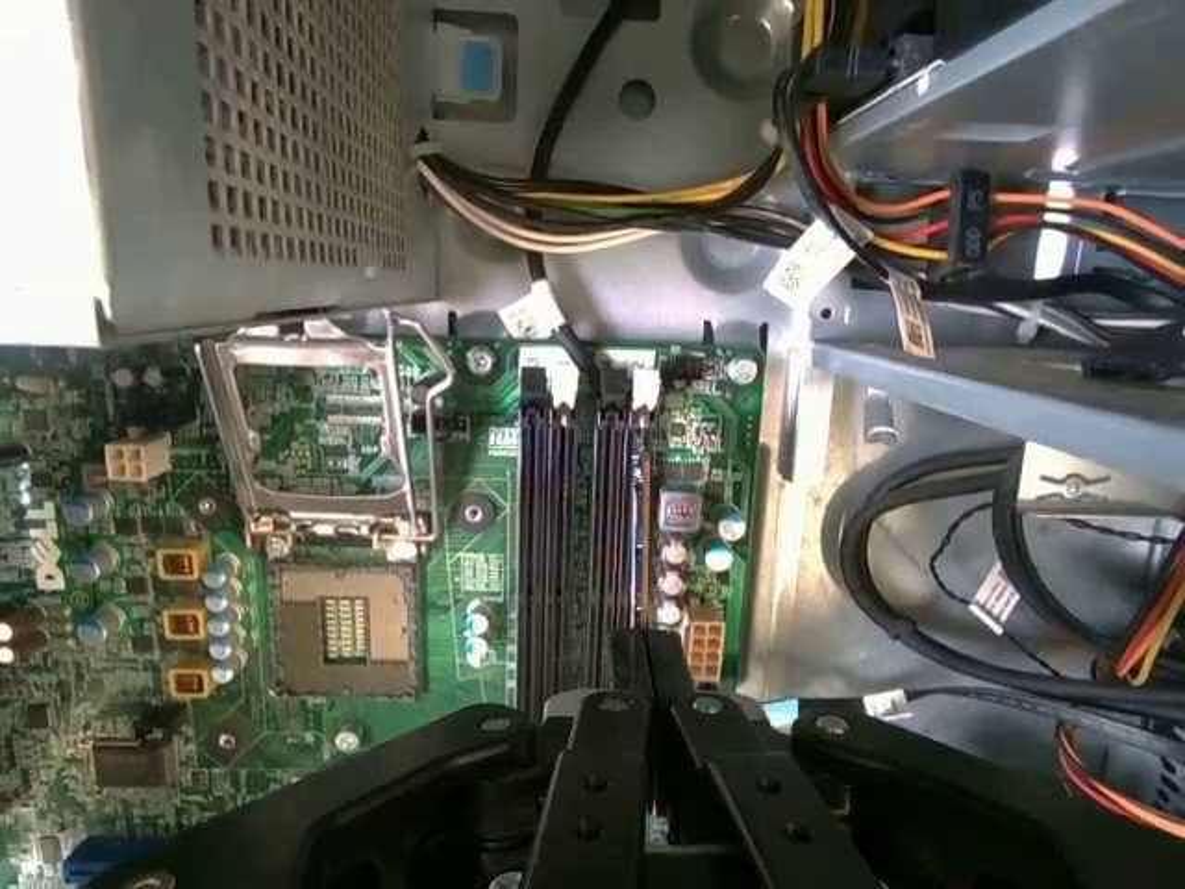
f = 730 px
* **the open processor socket width:** 40 millimeters.
